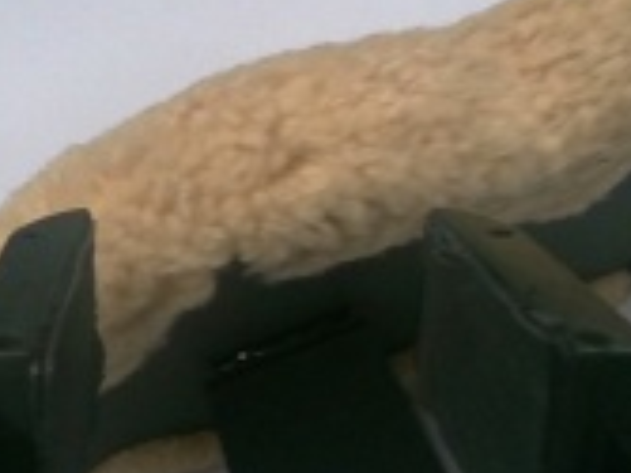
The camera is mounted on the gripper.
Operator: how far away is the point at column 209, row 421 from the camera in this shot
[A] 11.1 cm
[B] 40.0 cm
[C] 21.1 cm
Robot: [C]
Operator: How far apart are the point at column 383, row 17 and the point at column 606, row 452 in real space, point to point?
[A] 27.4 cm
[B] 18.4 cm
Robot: [A]
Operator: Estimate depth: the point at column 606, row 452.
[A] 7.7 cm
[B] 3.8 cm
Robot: [A]
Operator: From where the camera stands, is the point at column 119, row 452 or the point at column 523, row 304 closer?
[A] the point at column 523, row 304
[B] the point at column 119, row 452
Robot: [A]
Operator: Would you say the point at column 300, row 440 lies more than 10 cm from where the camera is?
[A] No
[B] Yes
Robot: [B]
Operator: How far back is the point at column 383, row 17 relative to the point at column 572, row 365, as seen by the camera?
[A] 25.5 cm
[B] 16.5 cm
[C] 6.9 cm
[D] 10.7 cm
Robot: [A]
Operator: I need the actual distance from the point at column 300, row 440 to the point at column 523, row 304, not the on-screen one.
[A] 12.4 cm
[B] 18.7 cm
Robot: [A]
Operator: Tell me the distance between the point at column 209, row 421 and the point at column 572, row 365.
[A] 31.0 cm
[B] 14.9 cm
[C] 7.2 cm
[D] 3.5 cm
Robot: [B]
